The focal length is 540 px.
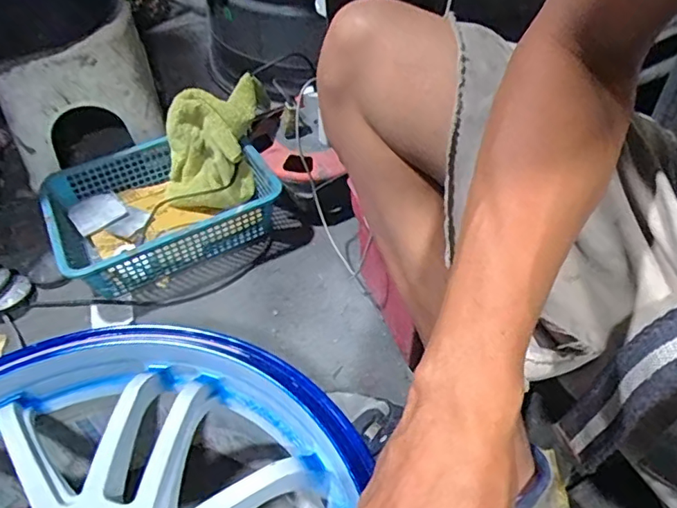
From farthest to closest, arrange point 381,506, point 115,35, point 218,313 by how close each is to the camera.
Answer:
1. point 115,35
2. point 218,313
3. point 381,506

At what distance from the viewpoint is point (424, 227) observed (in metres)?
0.444

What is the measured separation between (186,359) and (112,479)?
0.349 ft

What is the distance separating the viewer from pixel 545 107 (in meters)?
0.304

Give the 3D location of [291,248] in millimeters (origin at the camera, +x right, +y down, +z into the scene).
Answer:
(-69, -9, 791)

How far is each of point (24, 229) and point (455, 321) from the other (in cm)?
74.6

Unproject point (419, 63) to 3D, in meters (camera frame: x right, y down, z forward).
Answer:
(0.061, -0.144, 0.410)

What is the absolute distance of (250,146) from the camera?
793 millimetres

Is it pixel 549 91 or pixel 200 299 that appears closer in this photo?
pixel 549 91

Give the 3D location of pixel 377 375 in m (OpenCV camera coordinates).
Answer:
(0.047, 0.146, 0.650)

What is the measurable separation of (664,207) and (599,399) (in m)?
0.129

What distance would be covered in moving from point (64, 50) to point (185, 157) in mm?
208

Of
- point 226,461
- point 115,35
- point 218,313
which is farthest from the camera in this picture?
point 115,35

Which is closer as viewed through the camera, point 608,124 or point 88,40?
point 608,124

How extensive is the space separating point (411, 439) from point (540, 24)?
255 mm

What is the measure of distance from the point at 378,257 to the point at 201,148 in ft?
1.105

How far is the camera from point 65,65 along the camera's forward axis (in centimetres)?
75.2

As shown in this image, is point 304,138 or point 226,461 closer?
point 226,461

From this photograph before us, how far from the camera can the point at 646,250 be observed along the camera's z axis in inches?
13.07

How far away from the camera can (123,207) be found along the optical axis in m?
0.785

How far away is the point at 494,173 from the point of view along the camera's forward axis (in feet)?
1.025

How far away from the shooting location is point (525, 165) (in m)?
0.301

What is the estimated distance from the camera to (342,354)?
671mm
